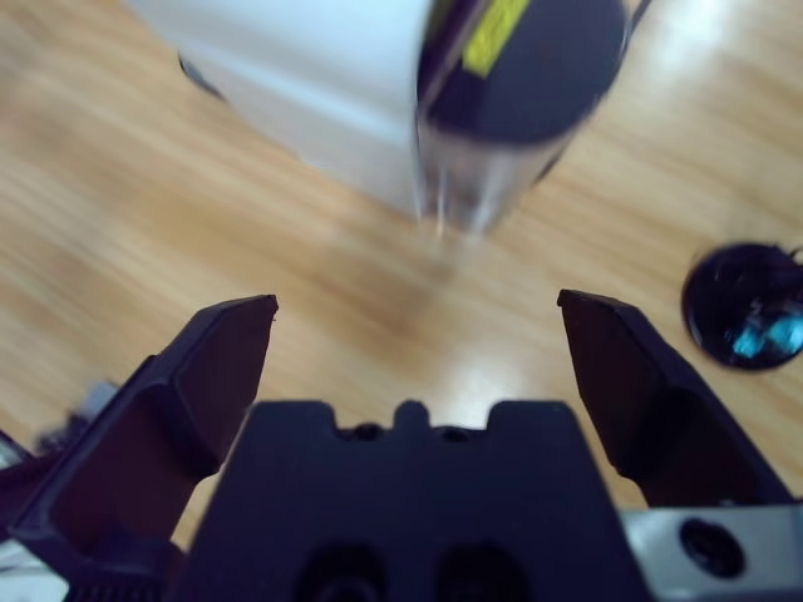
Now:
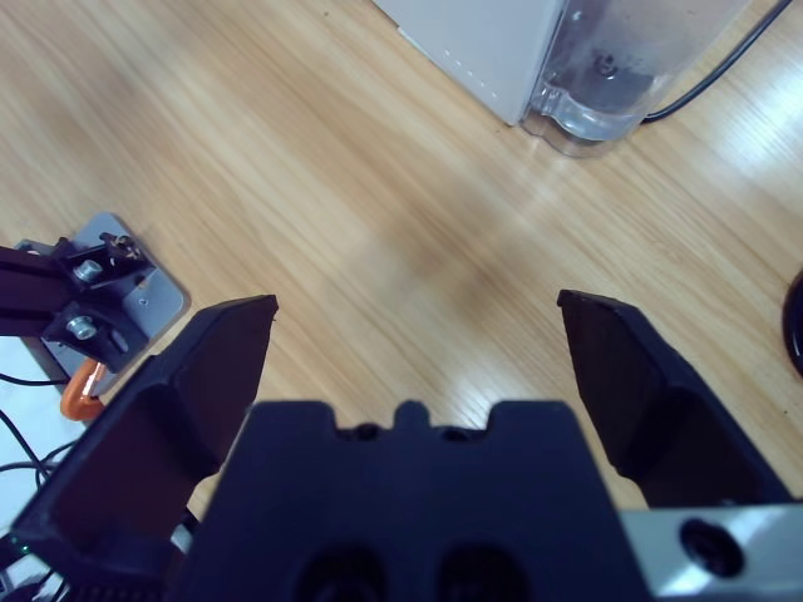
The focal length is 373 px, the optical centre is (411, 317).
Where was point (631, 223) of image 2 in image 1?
[538, 272]
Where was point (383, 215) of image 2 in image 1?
[334, 319]
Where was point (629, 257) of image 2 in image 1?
[543, 301]
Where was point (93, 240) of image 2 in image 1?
[97, 409]
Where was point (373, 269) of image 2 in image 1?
[339, 367]
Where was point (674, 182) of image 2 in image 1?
[564, 227]
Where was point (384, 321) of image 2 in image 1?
[361, 408]
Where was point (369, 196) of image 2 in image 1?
[318, 307]
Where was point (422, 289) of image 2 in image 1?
[384, 373]
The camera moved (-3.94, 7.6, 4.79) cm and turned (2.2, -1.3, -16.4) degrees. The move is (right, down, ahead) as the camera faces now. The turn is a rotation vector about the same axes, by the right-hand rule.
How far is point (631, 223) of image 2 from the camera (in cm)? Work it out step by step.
Same point in image 1: (538, 272)
Lens distortion: small
Without the rotation = (538, 272) rotated by (-2.2, 1.3, 16.4) degrees = (553, 325)
Disparity in y = 325 − 223 = 102 px
Pixels from centre = 325 − 317 = 8 px
Depth = (focal length × move down − pixels from centre × move ahead) ÷ disparity = (373 × 7.6 − 8 × 4.79) ÷ 102 = (2834.8 − 38.32) ÷ 102 = 2796.48 ÷ 102 = 27.4 cm
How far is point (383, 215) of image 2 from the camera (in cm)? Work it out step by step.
Same point in image 1: (334, 319)
Lens distortion: small
Without the rotation = (334, 319) rotated by (-2.2, 1.3, 16.4) degrees = (343, 313)
Disparity in y = 313 − 215 = 98 px
Pixels from centre = 313 − 317 = -4 px
Depth = (focal length × move down − pixels from centre × move ahead) ÷ disparity = (373 × 7.6 − (-4) × 4.79) ÷ 98 = (2834.8 − (-19.16)) ÷ 98 = 2853.96 ÷ 98 = 29.1 cm
